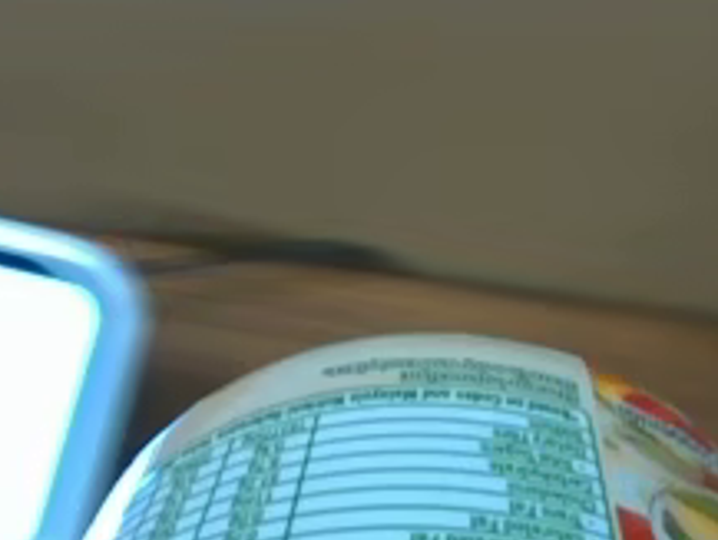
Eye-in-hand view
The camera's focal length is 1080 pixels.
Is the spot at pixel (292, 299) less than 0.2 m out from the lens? No
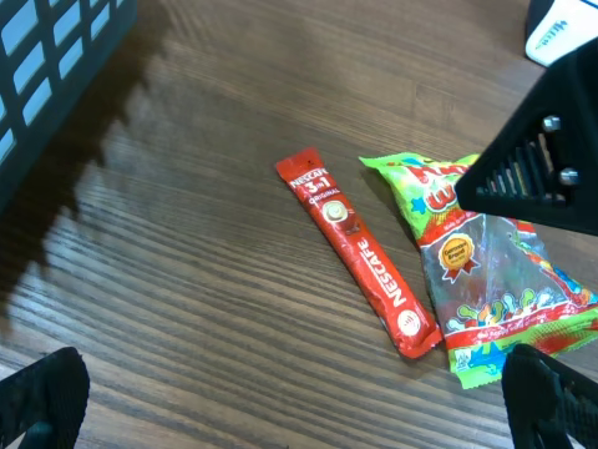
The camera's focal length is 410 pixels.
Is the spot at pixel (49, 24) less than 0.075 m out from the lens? No
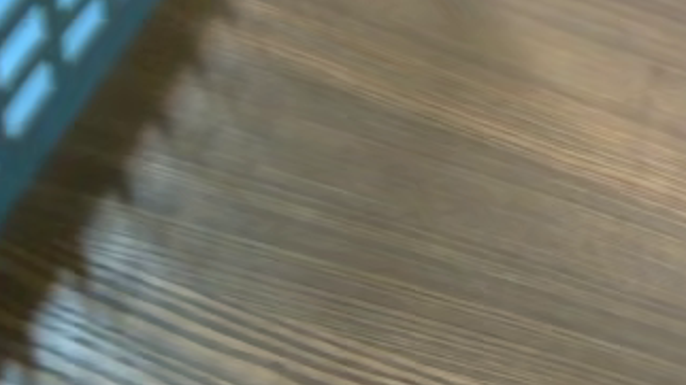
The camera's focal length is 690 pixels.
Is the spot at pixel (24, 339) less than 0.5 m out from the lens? Yes
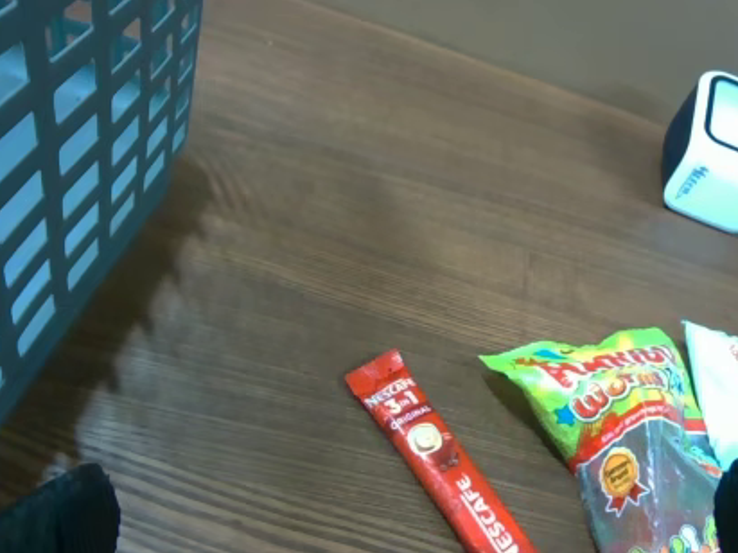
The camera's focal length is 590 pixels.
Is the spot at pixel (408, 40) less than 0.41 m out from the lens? No
